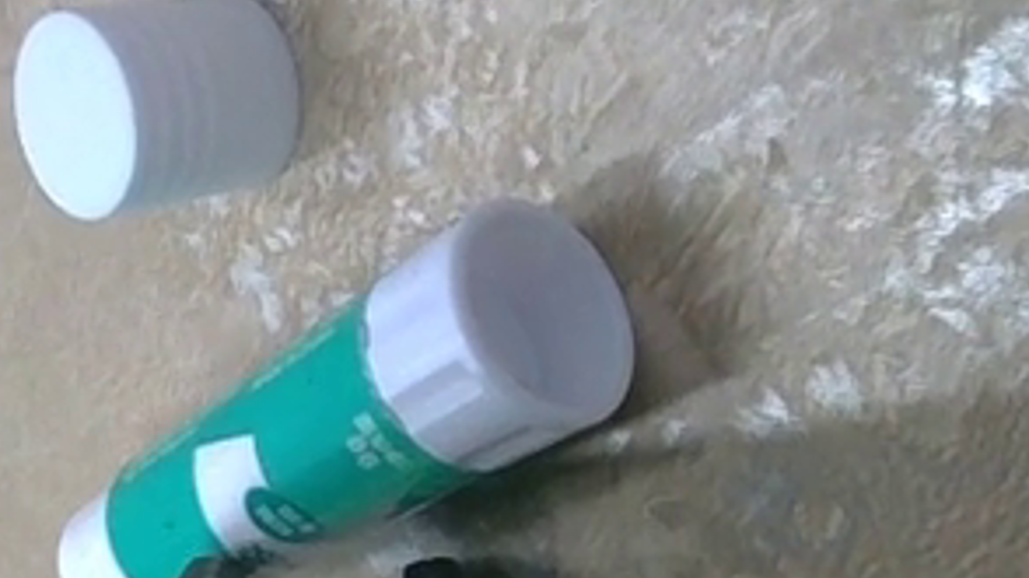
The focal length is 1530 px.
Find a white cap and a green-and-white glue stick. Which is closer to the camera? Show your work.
White cap: at (152, 82), depth ≈ 13.7 cm
Green-and-white glue stick: at (470, 362), depth ≈ 11.6 cm
Depths: 11.6 < 13.7
Closer: green-and-white glue stick
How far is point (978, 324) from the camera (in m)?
0.106
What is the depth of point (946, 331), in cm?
10.8
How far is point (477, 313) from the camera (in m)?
0.116
